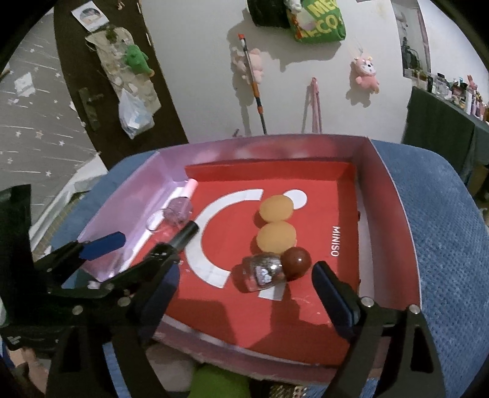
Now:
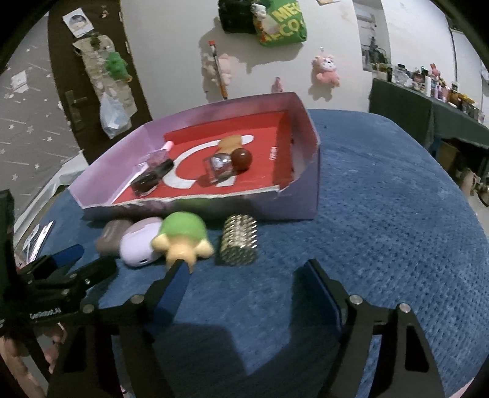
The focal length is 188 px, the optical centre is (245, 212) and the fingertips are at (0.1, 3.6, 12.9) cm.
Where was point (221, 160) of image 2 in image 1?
[269, 272]
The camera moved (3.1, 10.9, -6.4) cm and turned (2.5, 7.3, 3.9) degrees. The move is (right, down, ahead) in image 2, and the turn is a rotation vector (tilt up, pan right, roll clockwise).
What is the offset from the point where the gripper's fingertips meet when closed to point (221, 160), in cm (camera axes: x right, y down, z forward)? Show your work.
Same point in image 1: (269, 272)
Lens distortion: small
Corrected for the turn = (269, 272) rotated by (-2.5, -7.3, -3.9) degrees = (249, 280)
Parallax in y = 280 - 160 = 120 px
Pixels from centre = 280 - 212 = 68 px
Depth = (focal length * move down - pixels from centre * move ahead) / parallax = (188 * 10.9 - 68 * (-6.4)) / 120 = (2049.2 - (-435.2)) / 120 = 2484.4 / 120 = 20.7 cm
Right of the camera ≈ -2.7 cm
Down from the camera ≈ -5.9 cm
From the fingertips = (right, down, depth) - fingertips = (-2.7, -5.9, 20.7) - (0.1, 3.6, 12.9) = (-2.8, -9.5, 7.8) cm
Between the fingers? no
